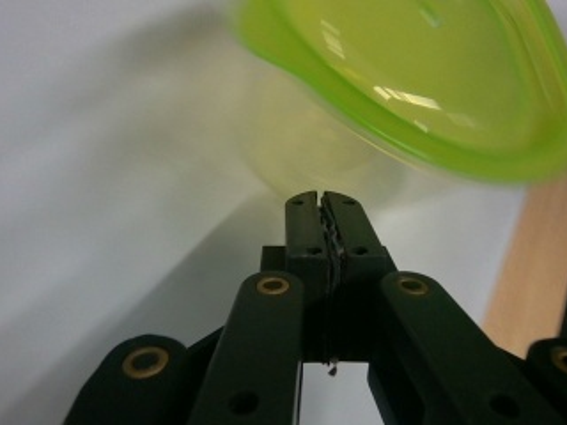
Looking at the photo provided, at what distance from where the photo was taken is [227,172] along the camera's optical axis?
13.2cm

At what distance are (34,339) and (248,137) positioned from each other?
0.280 feet

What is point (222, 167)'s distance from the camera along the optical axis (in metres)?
0.13

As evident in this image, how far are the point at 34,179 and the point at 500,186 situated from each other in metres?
0.19

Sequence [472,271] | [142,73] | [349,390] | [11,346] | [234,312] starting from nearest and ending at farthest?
[234,312]
[11,346]
[349,390]
[142,73]
[472,271]

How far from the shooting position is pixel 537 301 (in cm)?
16.5

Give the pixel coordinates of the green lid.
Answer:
[440, 80]

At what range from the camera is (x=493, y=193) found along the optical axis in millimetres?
182

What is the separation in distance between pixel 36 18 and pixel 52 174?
0.195 ft

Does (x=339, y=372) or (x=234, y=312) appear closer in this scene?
(x=234, y=312)

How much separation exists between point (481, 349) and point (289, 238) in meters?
0.04

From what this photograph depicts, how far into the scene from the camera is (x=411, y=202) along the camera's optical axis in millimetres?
160

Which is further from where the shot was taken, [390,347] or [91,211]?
[91,211]

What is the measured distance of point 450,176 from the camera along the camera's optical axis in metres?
0.17

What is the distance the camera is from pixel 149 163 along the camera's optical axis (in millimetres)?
122

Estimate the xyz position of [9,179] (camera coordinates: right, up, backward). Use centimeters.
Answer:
(-7.6, 0.9, -10.6)

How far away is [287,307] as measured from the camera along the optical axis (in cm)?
6.7

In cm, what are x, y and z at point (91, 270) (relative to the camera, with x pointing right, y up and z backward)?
(-5.2, -1.6, -10.4)
